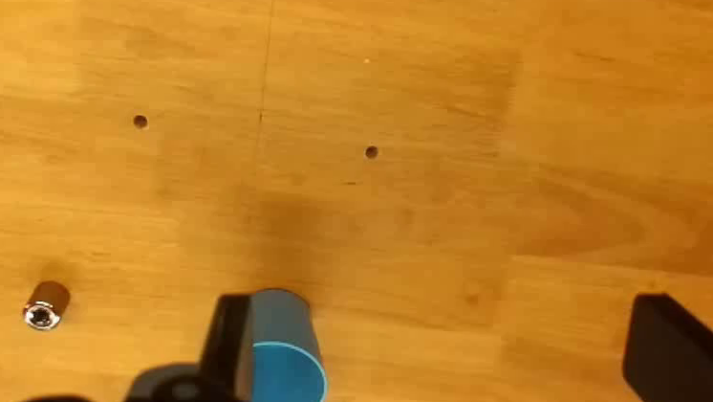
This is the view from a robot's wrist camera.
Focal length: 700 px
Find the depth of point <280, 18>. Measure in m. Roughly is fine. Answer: 0.45 meters
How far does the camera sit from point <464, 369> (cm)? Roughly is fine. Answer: 58 centimeters
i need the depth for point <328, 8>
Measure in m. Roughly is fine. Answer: 0.45 meters
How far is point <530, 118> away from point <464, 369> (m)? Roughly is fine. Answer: 0.22 meters
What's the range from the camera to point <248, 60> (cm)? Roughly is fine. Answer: 46 centimeters
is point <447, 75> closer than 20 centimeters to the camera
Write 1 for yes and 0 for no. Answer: 0
